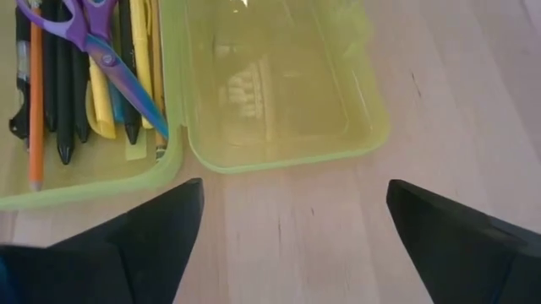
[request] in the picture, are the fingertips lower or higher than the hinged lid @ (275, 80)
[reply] Lower
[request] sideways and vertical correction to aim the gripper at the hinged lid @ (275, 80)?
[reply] Left by 1 centimetre and up by 3 centimetres
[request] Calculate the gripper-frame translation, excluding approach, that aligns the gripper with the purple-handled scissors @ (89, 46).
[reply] Left by 15 centimetres and up by 6 centimetres
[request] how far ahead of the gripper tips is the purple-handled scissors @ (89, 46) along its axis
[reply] 13 centimetres
